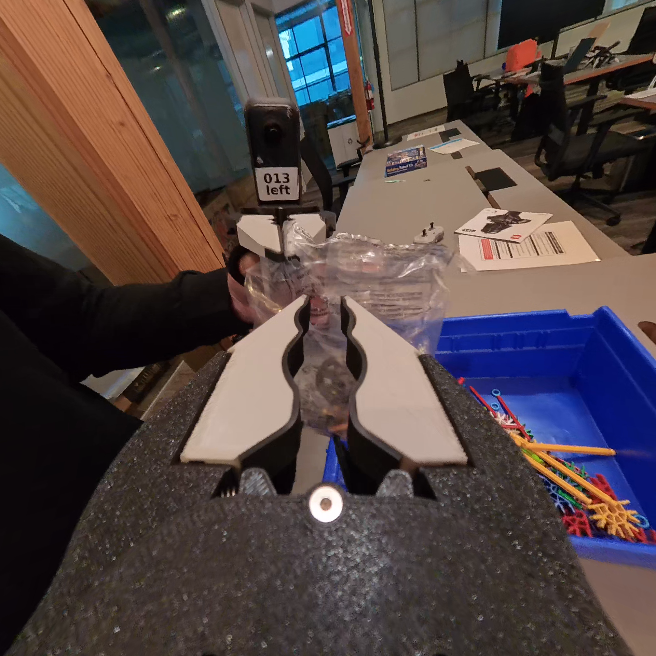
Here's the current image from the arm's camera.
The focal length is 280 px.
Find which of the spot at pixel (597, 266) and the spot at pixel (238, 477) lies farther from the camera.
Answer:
The spot at pixel (597, 266) is the more distant one.
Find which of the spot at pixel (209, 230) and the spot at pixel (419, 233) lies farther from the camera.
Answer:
The spot at pixel (419, 233) is the more distant one.
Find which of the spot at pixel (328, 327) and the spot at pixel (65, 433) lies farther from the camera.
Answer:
The spot at pixel (65, 433) is the more distant one.
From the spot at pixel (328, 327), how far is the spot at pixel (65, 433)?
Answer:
About 10.8 in.
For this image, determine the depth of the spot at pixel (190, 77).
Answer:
Roughly 104.9 in.
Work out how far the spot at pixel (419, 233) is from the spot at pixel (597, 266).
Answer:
21.4 in or so.
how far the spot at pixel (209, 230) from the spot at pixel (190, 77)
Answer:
Straight line: 125.7 in.
